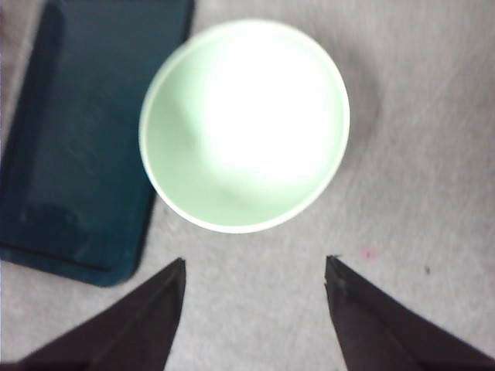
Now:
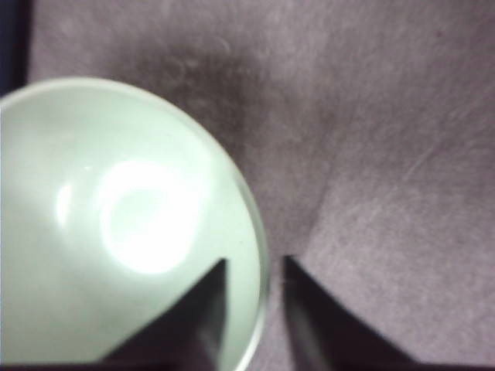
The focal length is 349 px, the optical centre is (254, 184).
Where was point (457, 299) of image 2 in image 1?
[481, 176]
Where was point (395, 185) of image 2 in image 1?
[428, 101]
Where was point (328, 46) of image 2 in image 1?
[378, 21]
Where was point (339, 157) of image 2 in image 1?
[388, 86]
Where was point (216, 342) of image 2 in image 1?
on the gripper
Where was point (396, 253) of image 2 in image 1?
[432, 146]
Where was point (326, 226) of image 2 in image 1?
[380, 132]
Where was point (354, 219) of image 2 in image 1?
[401, 126]
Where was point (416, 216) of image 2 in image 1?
[444, 121]
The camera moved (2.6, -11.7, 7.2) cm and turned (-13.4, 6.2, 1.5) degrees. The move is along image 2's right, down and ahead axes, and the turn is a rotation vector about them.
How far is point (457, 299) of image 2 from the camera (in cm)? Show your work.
In image 1: (481, 176)
Lens distortion: small
With the camera's turn undone = (481, 176) rotated by (13.4, -6.2, -1.5) degrees = (436, 90)
Parallax in y = 90 - 299 = -209 px
Pixels from centre = 90 - 184 = -94 px
Depth = (focal length * move down - pixels from centre * move ahead) / parallax = (349 * (-11.7) - (-94) * 7.2) / (-209) = (-4083.3 - (-676.8)) / (-209) = -3406.5 / (-209) = 16.3 cm
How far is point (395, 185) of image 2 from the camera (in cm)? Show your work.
In image 1: (428, 101)
Lens distortion: small
With the camera's turn undone = (428, 101) rotated by (13.4, -6.2, -1.5) degrees = (392, 10)
Parallax in y = 10 - 185 = -175 px
Pixels from centre = 10 - 184 = -174 px
Depth = (focal length * move down - pixels from centre * move ahead) / parallax = (349 * (-11.7) - (-174) * 7.2) / (-175) = (-4083.3 - (-1252.8)) / (-175) = -2830.5 / (-175) = 16.2 cm
